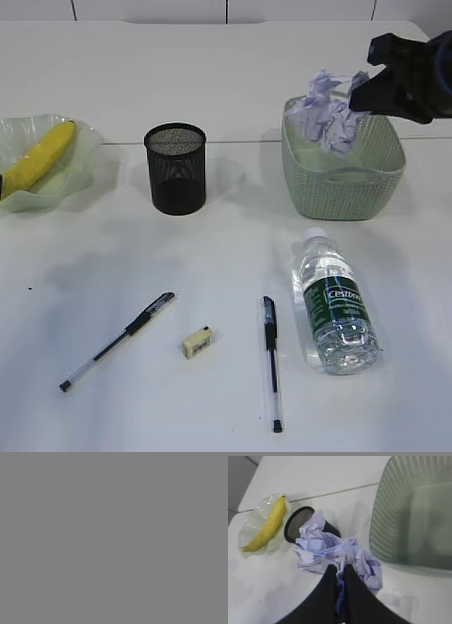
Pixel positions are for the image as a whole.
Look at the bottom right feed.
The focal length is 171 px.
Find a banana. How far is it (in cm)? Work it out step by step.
Location: (268, 526)
Edge pixels: (249, 551), (285, 504)
Span in the image = √((285 − 249)² + (551 − 504)²) = 59 px
Real span ≈ 17.3 cm
Distance from the camera = focal length × real span / span in the image = 171 × 17.3 / 59 = 50.1 cm
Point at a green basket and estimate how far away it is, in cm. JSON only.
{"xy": [410, 519], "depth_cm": 33.3}
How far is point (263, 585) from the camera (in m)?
0.484
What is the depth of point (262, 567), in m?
0.522
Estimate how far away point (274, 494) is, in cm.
56.9
